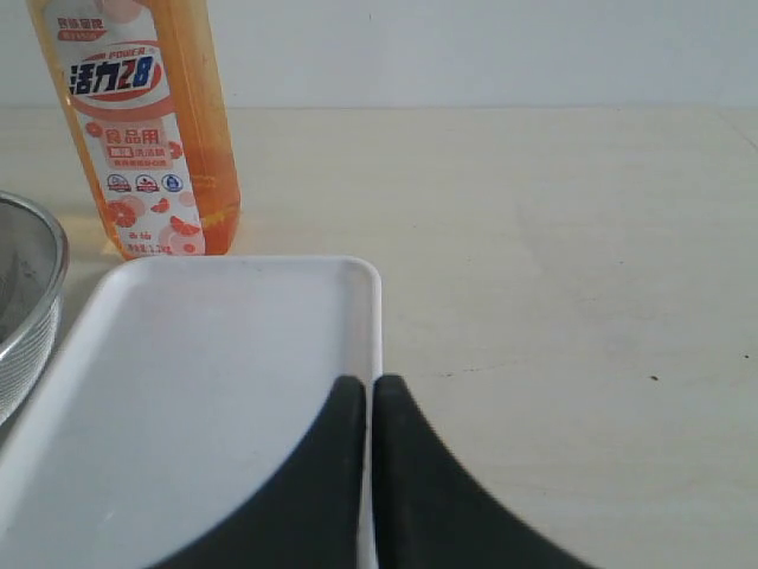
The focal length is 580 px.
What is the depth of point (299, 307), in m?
0.40
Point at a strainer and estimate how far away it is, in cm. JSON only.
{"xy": [32, 240], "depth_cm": 35.0}
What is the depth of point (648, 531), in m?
0.28
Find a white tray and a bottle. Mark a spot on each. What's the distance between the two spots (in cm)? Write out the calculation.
White tray: pixel (196, 368), depth: about 35.5 cm
Bottle: pixel (130, 62), depth: about 30.8 cm
Gap in the image plane: about 17.0 cm
Depth gap = 35.5 - 30.8 = 4.7 cm
Total distance = sqrt(gap in the image plane^2 + depth gap^2) = sqrt(17.0^2 + 4.7^2) = 17.6 cm
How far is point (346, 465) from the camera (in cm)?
8.2
